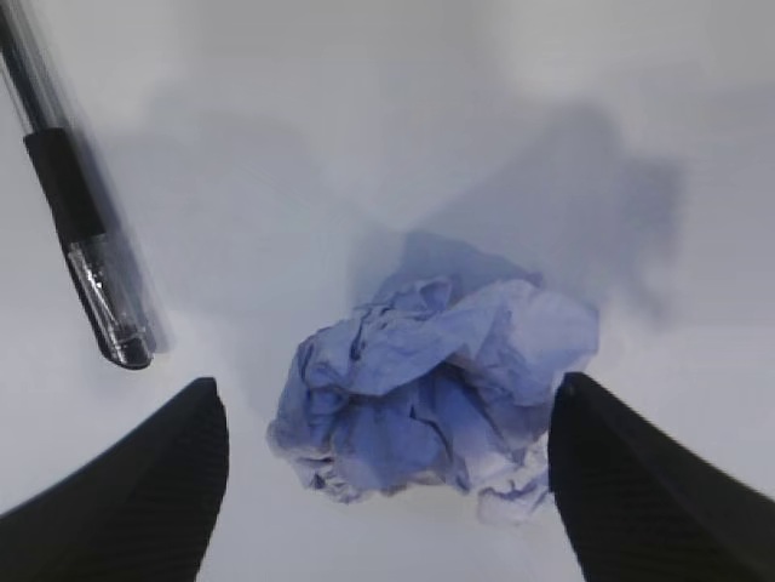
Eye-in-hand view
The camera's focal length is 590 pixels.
Tell me the sideways distance I'd have to cover to line up with the crumpled waste paper at 436,388. Round it.

Right: 0.01 meters

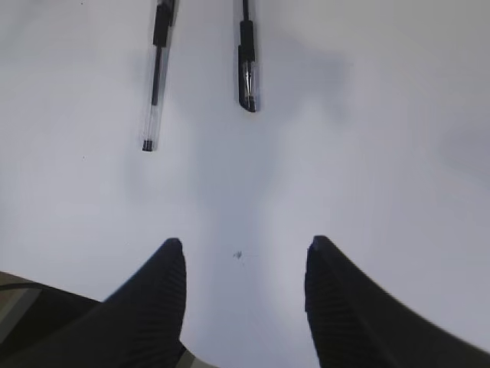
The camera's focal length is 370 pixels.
Tell me the sideways distance I'd have to cover to line up with the pens at 157,69. Round it.

Left: 0.06 meters

